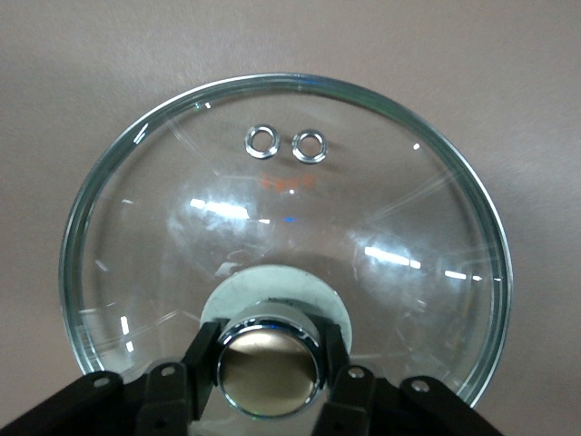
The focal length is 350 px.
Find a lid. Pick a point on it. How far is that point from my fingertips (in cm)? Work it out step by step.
Where the fingertips would meet: at (271, 355), depth ≈ 16.4 cm
Lid: at (305, 173), depth ≈ 17.2 cm
Ahead = object depth − fingertip depth = 17.2 − 16.4 = 0.8 cm
Right of the fingertips ≈ 1.6 cm
Down from the fingertips ≈ -8.6 cm
Straight-line distance = √(ahead² + right² + down²) = √(0.8² + 1.6² + (-8.6)²) = 8.8 cm
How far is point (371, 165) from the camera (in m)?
0.170
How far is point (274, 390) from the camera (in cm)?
12.9
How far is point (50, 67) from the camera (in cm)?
17.8
